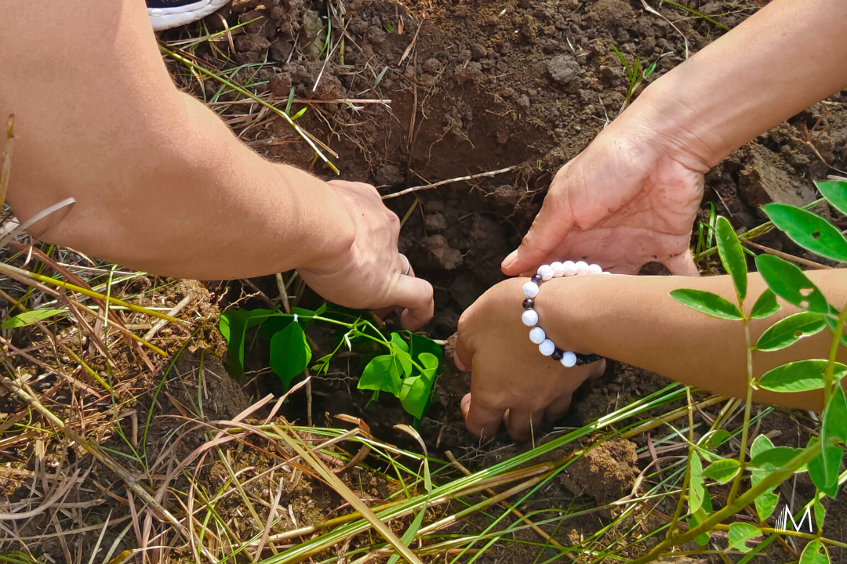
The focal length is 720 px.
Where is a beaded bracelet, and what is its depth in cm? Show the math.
Location: (532, 314)
Opposite edges: (554, 262), (554, 359)
Span in the image = 359 - 262 = 97 px
Actual span ≈ 6.1 cm
Depth = focal length × actual span / span in the image = 720 × 6.1 / 97 = 45.3 cm
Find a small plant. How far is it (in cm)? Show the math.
Location: (357, 332)
Opposite edges: (221, 323), (438, 373)
Span in the image = √((438 - 221)² + (373 - 323)²) = 223 px
Actual span ≈ 15.2 cm
Depth = focal length × actual span / span in the image = 720 × 15.2 / 223 = 49.1 cm
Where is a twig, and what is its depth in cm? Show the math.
Location: (452, 180)
Opposite edges: (382, 197), (519, 165)
Span in the image = √((519 - 382)² + (197 - 165)²) = 141 px
Actual span ≈ 10.9 cm
Depth = focal length × actual span / span in the image = 720 × 10.9 / 141 = 55.7 cm
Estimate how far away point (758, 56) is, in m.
0.442
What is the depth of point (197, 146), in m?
0.355
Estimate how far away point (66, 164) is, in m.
0.326
